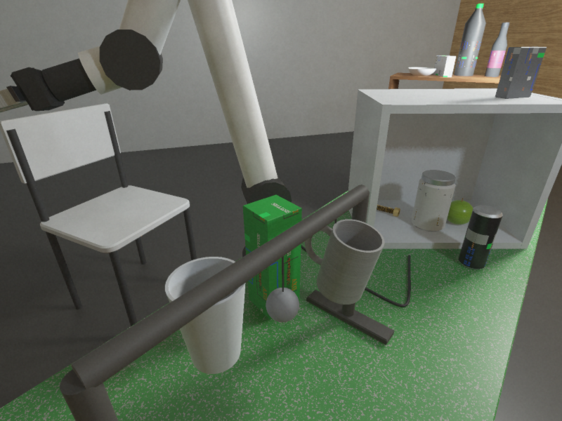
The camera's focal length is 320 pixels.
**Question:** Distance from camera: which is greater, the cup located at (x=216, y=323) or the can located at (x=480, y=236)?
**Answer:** can

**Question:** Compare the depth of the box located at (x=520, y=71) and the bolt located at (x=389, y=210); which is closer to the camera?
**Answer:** box

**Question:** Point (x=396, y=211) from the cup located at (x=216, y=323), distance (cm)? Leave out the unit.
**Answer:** 69.2

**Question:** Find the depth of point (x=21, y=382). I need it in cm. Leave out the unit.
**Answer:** 116.5

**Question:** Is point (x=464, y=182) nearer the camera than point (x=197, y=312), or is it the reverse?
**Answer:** point (x=197, y=312)

